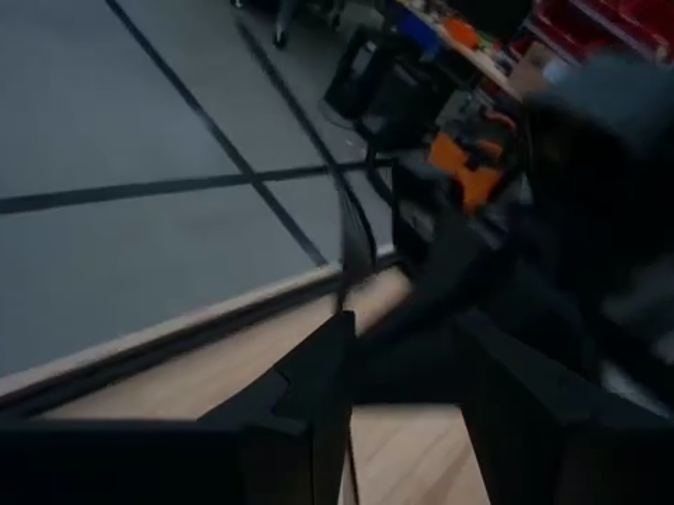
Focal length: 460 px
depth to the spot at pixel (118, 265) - 1.49 m
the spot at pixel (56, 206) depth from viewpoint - 1.55 m
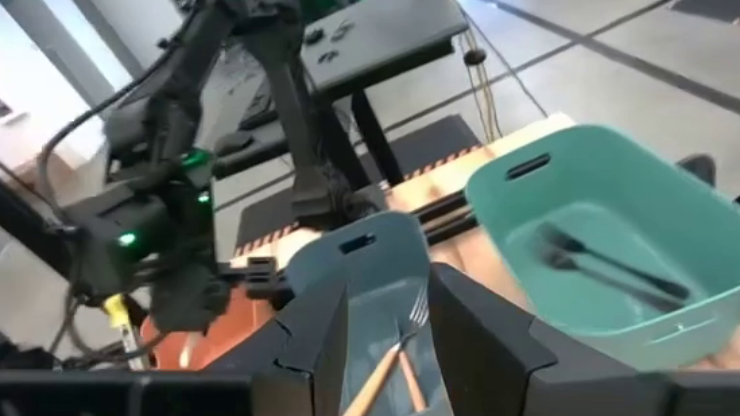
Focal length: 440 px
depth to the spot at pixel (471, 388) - 0.08 m
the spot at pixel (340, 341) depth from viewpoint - 0.08 m
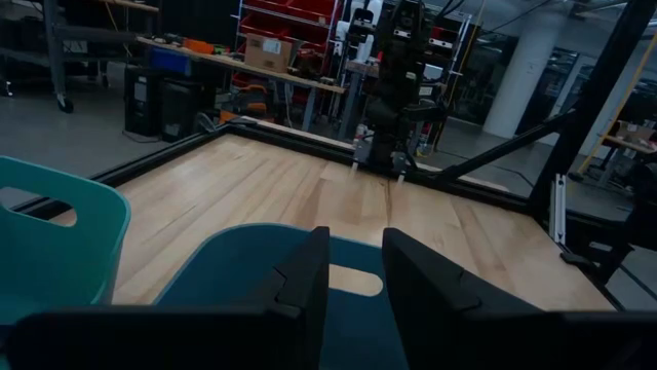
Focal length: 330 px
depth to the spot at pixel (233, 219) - 0.45 m
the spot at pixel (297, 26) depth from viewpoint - 3.69 m
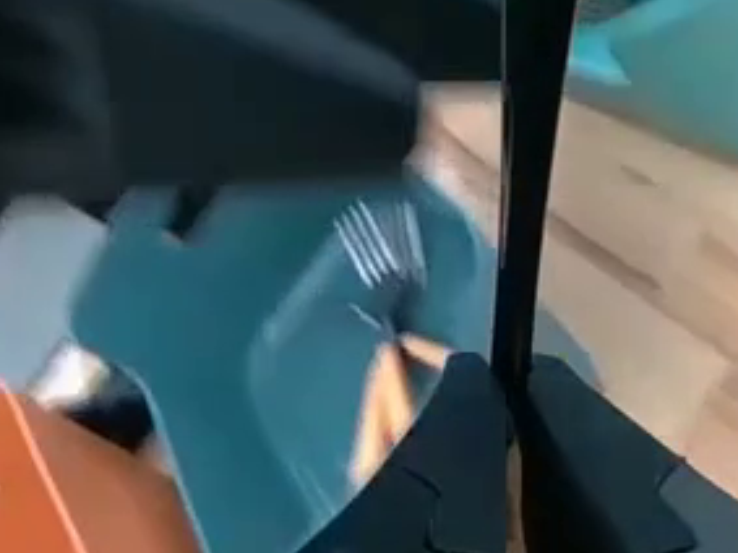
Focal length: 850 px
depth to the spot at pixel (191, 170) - 0.11 m
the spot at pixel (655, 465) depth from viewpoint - 0.07 m
